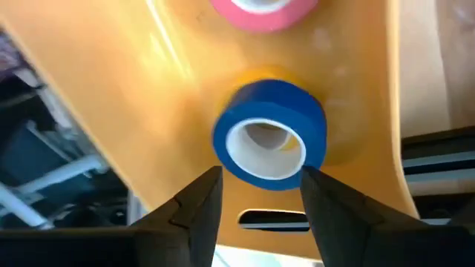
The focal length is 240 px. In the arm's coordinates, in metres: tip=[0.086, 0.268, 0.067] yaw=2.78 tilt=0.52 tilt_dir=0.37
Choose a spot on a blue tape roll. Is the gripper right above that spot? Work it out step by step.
Blue tape roll: pixel (270, 133)
Going straight down, the gripper lands at: (298, 103)
Offset right in the picture ≈ -0.011 m
Offset up in the picture ≈ -0.015 m
Picture right, in the arm's axes = (cos(yaw), sin(yaw)) = (cos(2.78), sin(2.78)) = (-0.935, 0.354)
Picture up, in the arm's axes = (-sin(yaw), cos(yaw)) = (-0.354, -0.935)
Move = offset right × picture right + offset up × picture up = -0.011 × (-0.935, 0.354) + (-0.015) × (-0.354, -0.935) = (0.016, 0.010) m
Goal = tip + move = (0.086, 0.268) + (0.016, 0.010) = (0.102, 0.278) m
Length of the move = √(0.016² + 0.010²) = 0.019 m
Lined up (within 0.02 m)? 0.019 < 0.02, so yes
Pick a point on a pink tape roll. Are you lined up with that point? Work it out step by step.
Pink tape roll: pixel (263, 11)
Going straight down, the gripper lands at: (298, 103)
Offset right in the picture ≈ -0.024 m
Offset up in the picture ≈ 0.054 m
Picture right, in the arm's axes = (cos(yaw), sin(yaw)) = (cos(2.78), sin(2.78)) = (-0.935, 0.354)
Picture up, in the arm's axes = (-sin(yaw), cos(yaw)) = (-0.354, -0.935)
Move = offset right × picture right + offset up × picture up = -0.024 × (-0.935, 0.354) + 0.054 × (-0.354, -0.935) = (0.003, -0.059) m
Goal = tip + move = (0.086, 0.268) + (0.003, -0.059) = (0.089, 0.209) m
Length of the move = √(0.003² + (-0.059)²) = 0.059 m
Lined up (within 0.02 m)? 0.059 ≥ 0.02, so no
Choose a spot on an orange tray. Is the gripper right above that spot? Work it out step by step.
Orange tray: pixel (103, 111)
Going straight down, the gripper lands at: (298, 103)
Offset right in the picture ≈ -0.090 m
Offset up in the picture ≈ 0.012 m, after correcting for the viewing angle (in raw pixels, the point is below the landing spot)
Picture right, in the arm's axes = (cos(yaw), sin(yaw)) = (cos(2.78), sin(2.78)) = (-0.935, 0.354)
Picture up, in the arm's axes = (-sin(yaw), cos(yaw)) = (-0.354, -0.935)
Move = offset right × picture right + offset up × picture up = -0.090 × (-0.935, 0.354) + 0.012 × (-0.354, -0.935) = (0.080, -0.043) m
Goal = tip + move = (0.086, 0.268) + (0.080, -0.043) = (0.166, 0.225) m
Length of the move = √(0.080² + (-0.043)²) = 0.091 m
Lined up (within 0.02 m)? 0.091 ≥ 0.02, so no
